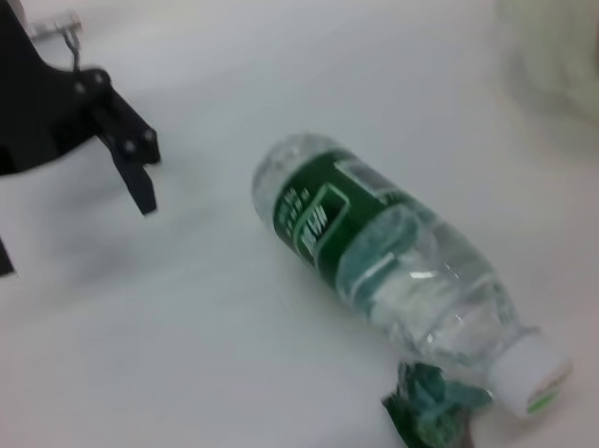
**To bring the white cap seen at <527, 376> toward the bottle seen at <393, 260>, should the gripper drag it leftward in the image?**
yes

**Trimming the image from the top edge downward, which of the white cap seen at <527, 376> or the bottle seen at <393, 260> stays visible longer?**
the white cap

**After rotating the frame by 180°, which direction from the bottle seen at <393, 260>, left or right, would you look to find the white cap seen at <527, 376>?**
left

**Trimming the picture strip by strip from its bottom, does the white cap seen at <527, 376> survive longer than the bottle seen at <393, 260>?**
no

**If the bottle seen at <393, 260> and the white cap seen at <527, 376> were each packed in a box cut exactly to size, which box would the white cap seen at <527, 376> go into, the smaller box or the bigger box?**
the smaller box

**With only a small cloth at hand, which would be harder to cover completely, the white cap seen at <527, 376> or the bottle seen at <393, 260>?**
the bottle

